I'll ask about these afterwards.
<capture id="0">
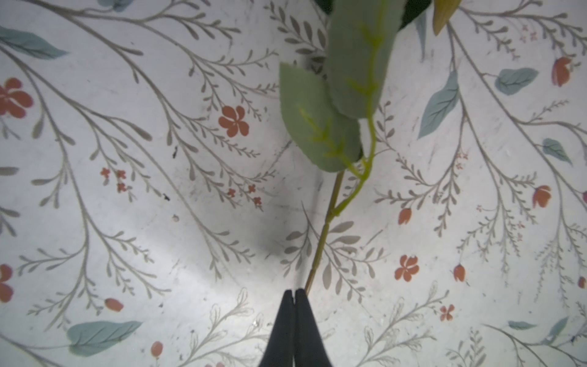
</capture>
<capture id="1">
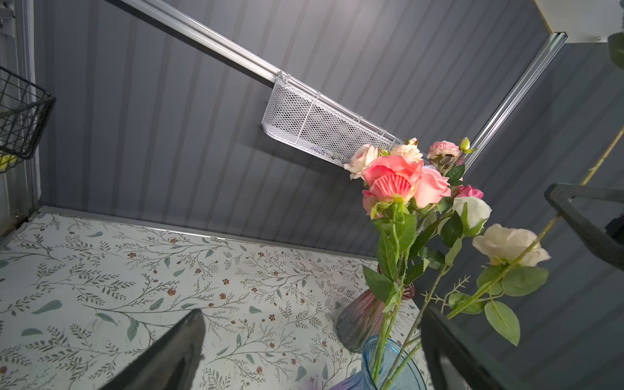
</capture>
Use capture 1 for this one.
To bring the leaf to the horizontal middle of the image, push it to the left.
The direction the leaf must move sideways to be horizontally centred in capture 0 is right.
